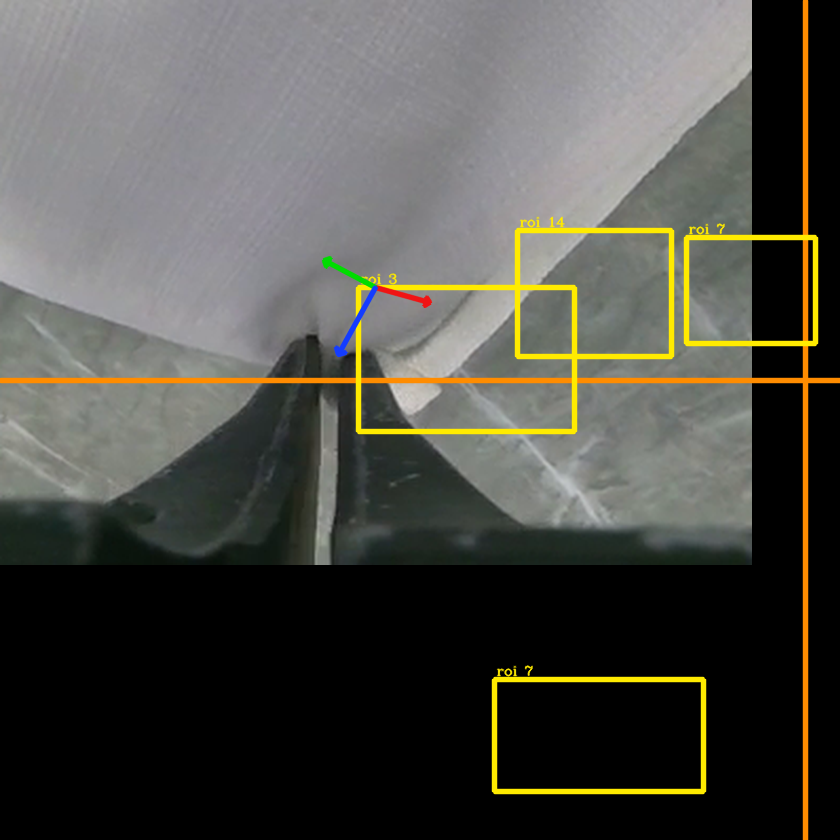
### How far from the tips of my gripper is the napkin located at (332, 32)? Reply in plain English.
My estimate: 6.3 centimetres.

